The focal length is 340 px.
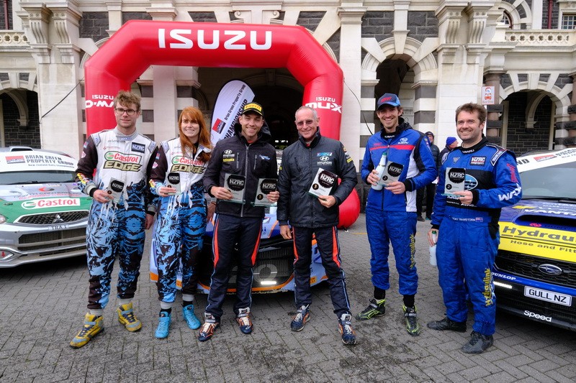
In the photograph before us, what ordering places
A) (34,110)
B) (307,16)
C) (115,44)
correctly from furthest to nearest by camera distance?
(34,110) > (307,16) > (115,44)

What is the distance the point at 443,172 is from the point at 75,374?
3.32 metres

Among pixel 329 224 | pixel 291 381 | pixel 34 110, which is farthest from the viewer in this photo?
pixel 34 110

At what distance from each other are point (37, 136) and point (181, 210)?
15490mm

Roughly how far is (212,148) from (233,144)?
275 millimetres

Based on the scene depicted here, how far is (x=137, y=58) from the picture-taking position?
751cm

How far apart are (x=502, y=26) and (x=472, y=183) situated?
1079 centimetres

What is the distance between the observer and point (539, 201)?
3.60m

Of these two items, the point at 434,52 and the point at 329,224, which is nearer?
the point at 329,224

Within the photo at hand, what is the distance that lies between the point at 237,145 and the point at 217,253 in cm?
98

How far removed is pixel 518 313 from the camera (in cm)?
288

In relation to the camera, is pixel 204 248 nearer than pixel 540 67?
Yes

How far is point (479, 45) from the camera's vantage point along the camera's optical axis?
338 inches

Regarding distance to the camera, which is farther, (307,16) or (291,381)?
(307,16)

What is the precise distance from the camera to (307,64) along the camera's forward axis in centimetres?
764

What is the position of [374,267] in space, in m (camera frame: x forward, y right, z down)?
(3.35, 0.85, 0.75)

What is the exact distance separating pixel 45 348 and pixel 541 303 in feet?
13.2

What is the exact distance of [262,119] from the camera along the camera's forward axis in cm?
309

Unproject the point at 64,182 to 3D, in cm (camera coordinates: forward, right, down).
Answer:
(548, -358, -15)

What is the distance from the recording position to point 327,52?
8383mm

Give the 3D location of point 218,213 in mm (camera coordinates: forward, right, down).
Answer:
(3078, -624, 194)

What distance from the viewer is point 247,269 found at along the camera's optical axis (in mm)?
3133

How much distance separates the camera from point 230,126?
8148mm
